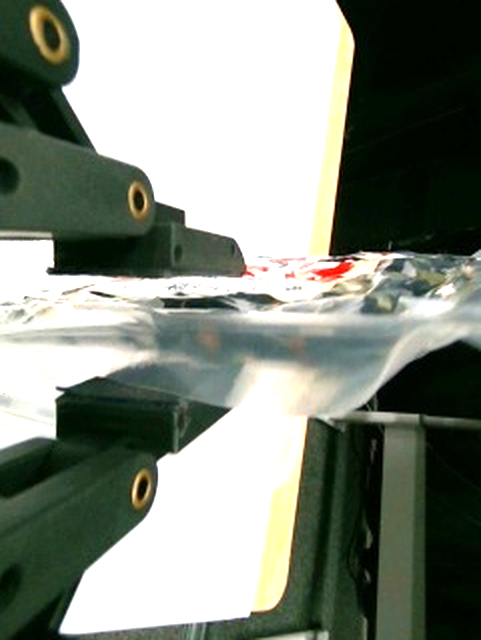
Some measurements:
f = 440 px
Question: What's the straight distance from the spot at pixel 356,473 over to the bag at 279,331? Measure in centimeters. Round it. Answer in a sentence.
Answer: The distance of the spot at pixel 356,473 from the bag at 279,331 is about 204 centimeters.

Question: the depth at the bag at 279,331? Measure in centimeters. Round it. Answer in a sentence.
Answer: The bag at 279,331 lies at roughly 7 centimeters from the camera.

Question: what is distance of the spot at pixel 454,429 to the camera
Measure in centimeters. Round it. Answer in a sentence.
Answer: From the lens, the spot at pixel 454,429 is about 150 centimeters away.

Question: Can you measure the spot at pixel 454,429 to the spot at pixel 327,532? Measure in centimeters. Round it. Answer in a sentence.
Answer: A string stretched from the spot at pixel 454,429 to the spot at pixel 327,532 would measure 63 centimeters.

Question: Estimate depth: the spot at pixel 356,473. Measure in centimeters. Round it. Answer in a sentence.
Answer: The spot at pixel 356,473 sits 194 centimeters from the camera.

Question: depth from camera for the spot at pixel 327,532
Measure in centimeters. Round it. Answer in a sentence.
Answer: Looking through the camera, the spot at pixel 327,532 is about 173 centimeters away.

